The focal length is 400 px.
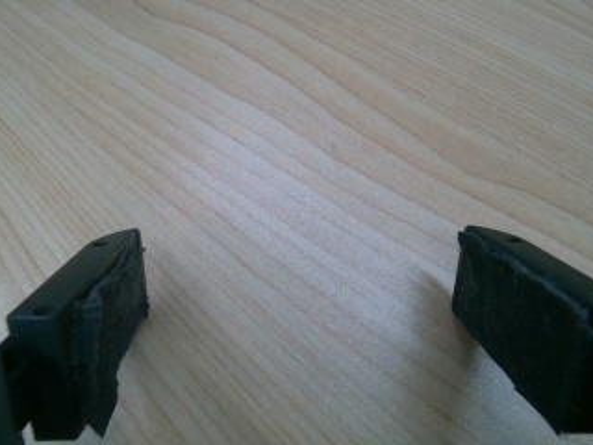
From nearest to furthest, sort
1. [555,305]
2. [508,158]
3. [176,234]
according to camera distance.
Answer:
[555,305], [176,234], [508,158]

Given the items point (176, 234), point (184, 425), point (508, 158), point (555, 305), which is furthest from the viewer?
point (508, 158)

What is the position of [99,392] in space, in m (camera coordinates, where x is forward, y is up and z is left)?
(0.062, -0.027, 0.032)

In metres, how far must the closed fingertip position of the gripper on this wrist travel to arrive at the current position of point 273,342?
0.027

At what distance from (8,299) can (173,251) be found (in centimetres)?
4.4

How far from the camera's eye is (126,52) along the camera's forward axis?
0.146 meters

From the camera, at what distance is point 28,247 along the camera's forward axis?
0.106m

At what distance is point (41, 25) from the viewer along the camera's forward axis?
0.150 metres

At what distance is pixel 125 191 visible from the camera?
0.384 ft

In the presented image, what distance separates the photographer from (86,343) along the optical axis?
6.0cm

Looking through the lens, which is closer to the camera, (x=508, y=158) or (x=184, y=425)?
(x=184, y=425)

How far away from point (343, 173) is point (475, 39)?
86mm

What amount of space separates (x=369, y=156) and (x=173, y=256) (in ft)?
0.224

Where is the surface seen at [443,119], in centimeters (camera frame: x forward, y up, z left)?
(14.0, 3.5, -5.0)

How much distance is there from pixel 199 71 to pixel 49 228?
7.5 cm

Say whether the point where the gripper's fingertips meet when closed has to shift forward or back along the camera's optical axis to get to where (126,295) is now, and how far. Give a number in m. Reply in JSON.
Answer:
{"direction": "back", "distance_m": 0.037}

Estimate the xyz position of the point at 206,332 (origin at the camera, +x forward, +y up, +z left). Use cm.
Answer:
(10.0, -2.8, 2.3)

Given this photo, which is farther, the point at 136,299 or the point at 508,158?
the point at 508,158

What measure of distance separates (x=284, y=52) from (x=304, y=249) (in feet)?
0.267

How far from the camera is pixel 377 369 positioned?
0.326 feet

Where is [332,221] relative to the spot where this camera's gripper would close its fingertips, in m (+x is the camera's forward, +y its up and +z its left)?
(0.005, 0.007, -0.010)

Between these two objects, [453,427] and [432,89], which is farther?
[432,89]

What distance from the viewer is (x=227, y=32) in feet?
0.507

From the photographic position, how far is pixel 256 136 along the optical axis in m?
0.131

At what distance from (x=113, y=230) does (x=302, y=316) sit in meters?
0.058

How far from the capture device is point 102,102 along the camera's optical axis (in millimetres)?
133

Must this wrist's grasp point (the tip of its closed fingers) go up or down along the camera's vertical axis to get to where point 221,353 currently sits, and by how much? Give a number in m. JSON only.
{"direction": "down", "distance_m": 0.026}
